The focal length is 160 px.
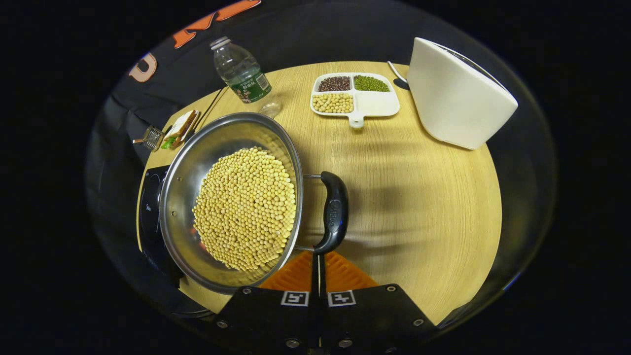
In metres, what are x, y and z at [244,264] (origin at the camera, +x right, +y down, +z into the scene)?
(-0.103, 0.134, 0.180)

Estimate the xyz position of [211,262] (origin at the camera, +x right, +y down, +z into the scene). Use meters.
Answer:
(-0.171, 0.149, 0.183)

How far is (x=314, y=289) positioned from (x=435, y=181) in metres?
0.212

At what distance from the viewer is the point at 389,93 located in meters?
0.236

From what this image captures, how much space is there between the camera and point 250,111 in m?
0.260

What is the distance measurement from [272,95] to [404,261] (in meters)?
0.367

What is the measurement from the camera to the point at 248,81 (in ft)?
0.611

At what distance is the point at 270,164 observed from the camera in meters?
0.227

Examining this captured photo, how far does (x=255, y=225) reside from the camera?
203 millimetres

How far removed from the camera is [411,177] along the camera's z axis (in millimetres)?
189

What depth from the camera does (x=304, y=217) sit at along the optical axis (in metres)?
0.203

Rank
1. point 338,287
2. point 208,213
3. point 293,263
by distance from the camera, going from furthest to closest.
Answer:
1. point 208,213
2. point 293,263
3. point 338,287

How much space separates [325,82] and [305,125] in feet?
0.519

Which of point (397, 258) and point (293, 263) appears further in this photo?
point (397, 258)

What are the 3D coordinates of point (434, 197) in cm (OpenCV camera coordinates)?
(16.1, 2.5, 17.1)

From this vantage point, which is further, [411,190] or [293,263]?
[411,190]

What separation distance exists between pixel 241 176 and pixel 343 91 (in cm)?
25.3

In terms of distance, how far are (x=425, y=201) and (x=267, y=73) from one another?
58.3cm

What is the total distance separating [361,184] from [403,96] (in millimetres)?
235

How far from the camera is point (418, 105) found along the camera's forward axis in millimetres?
199

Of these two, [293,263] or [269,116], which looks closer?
[293,263]

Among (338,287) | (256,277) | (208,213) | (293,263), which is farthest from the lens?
(208,213)

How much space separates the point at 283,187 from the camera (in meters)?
0.210
